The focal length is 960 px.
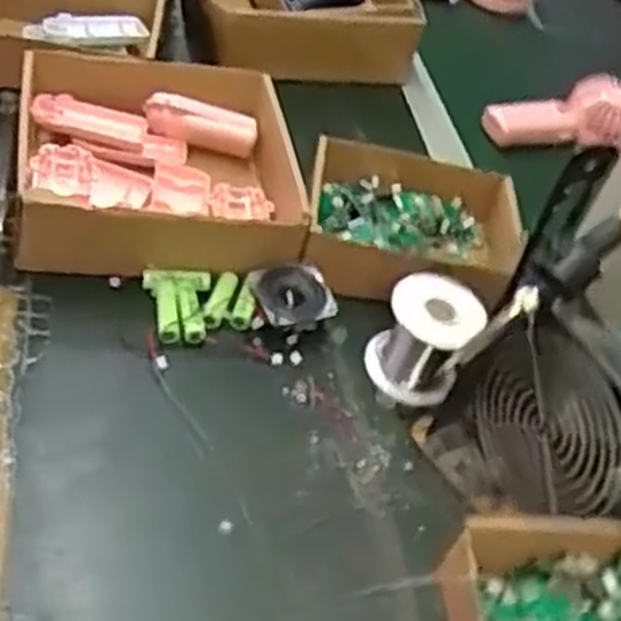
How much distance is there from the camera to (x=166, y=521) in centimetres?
56.4

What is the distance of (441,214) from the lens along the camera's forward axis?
31.32 inches

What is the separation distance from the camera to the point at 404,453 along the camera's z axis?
0.642 m

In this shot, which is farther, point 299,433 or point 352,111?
point 352,111

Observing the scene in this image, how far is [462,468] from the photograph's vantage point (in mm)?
630

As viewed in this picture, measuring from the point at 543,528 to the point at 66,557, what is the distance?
0.267 metres

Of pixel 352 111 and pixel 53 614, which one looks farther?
pixel 352 111

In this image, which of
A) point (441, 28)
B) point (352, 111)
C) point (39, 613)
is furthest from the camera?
point (441, 28)

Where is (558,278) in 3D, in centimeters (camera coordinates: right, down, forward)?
(12.8, -1.7, 51.9)

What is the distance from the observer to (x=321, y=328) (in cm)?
68.5

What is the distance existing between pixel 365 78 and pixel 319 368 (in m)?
0.396

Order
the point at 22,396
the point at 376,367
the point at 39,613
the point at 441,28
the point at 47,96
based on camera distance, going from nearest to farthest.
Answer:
1. the point at 39,613
2. the point at 22,396
3. the point at 376,367
4. the point at 47,96
5. the point at 441,28

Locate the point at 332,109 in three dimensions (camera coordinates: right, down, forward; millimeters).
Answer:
(21, -204, 980)

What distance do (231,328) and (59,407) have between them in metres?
0.132

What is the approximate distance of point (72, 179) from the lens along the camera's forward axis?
2.338ft

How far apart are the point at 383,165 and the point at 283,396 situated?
0.850 ft

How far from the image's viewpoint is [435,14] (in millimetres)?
1193

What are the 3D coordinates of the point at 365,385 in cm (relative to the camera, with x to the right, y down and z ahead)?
(3.7, 5.1, 67.0)

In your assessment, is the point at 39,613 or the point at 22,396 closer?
the point at 39,613

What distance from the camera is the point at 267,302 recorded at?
0.681m

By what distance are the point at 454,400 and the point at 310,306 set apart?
0.378ft

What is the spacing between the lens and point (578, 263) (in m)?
0.518

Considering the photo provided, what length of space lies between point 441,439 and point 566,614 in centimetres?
14.6
